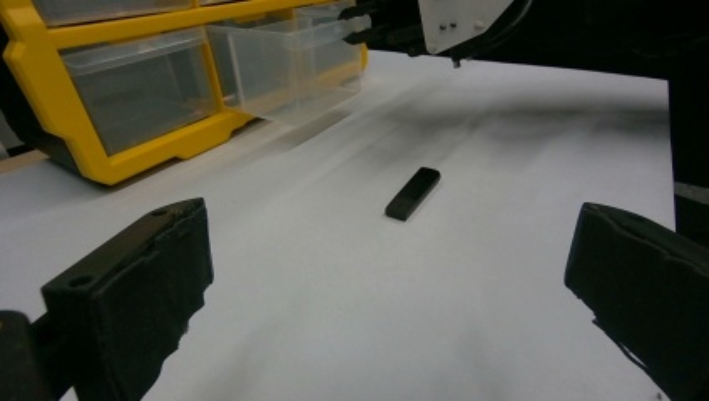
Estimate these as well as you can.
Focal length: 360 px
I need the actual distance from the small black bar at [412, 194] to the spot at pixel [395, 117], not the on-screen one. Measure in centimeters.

16.7cm

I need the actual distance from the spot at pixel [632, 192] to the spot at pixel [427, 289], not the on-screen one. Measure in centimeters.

18.7cm

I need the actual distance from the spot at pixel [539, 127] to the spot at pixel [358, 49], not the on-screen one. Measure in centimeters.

20.1cm

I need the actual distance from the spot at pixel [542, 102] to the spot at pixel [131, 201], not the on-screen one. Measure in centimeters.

43.6cm

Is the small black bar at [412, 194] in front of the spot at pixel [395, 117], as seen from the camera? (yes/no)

yes

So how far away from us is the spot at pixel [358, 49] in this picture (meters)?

0.376m

